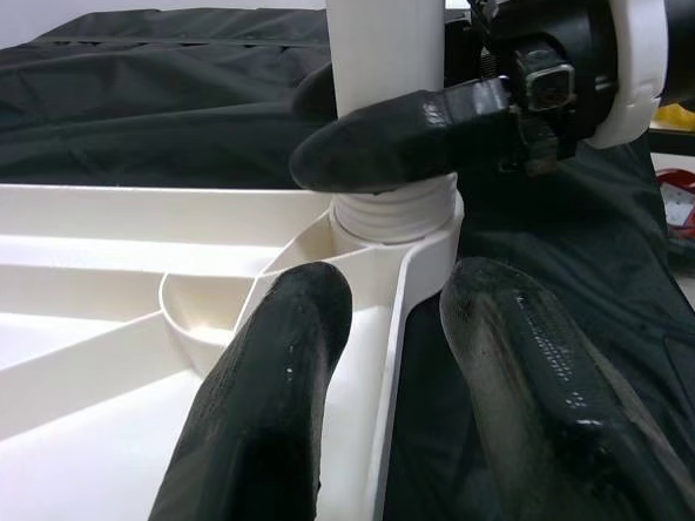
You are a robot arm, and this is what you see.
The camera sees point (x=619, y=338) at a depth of 19.1 centimetres.
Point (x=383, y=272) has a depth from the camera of 19.1 centimetres.
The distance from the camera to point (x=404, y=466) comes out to 14.8 centimetres.
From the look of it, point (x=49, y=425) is 17.9 centimetres from the camera.
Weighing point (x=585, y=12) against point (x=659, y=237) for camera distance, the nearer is point (x=585, y=12).
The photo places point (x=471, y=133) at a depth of 14.2 centimetres.
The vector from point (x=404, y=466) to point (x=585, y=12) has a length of 14.3 centimetres.
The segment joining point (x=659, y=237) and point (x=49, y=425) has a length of 27.0 centimetres.
